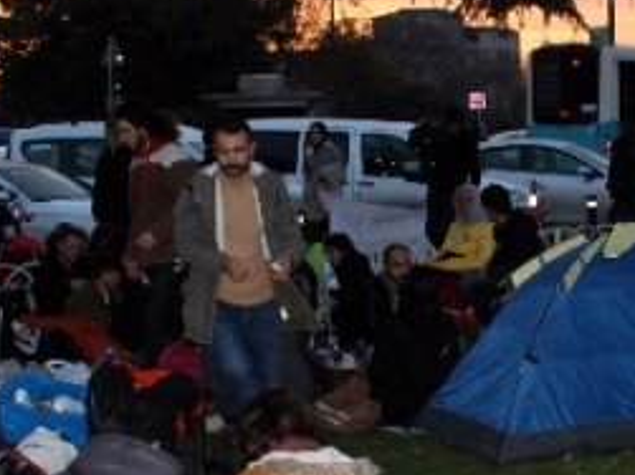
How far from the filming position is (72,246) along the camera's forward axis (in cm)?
1445

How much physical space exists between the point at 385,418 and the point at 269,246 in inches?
82.4

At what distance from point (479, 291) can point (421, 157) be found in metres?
8.17

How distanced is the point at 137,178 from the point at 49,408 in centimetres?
208

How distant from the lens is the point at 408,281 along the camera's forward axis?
1242 centimetres

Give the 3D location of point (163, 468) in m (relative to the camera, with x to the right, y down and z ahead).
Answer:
(-0.47, 0.72, 6.72)

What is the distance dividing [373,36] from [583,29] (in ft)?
210

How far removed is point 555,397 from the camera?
10647 millimetres

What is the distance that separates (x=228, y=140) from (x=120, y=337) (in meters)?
3.14

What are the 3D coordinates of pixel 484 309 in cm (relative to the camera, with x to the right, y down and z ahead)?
(111, 48, 1433)

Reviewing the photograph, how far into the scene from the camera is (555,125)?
3609 cm

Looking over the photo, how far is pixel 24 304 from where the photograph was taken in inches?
569

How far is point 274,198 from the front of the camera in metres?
10.2

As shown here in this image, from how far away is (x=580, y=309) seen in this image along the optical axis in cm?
1072

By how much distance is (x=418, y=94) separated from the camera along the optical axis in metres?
70.3

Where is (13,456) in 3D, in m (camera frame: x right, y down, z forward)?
(-1.24, 0.90, 8.96)

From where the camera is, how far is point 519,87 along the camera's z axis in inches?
3119

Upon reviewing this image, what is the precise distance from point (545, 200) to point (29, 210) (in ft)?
27.1
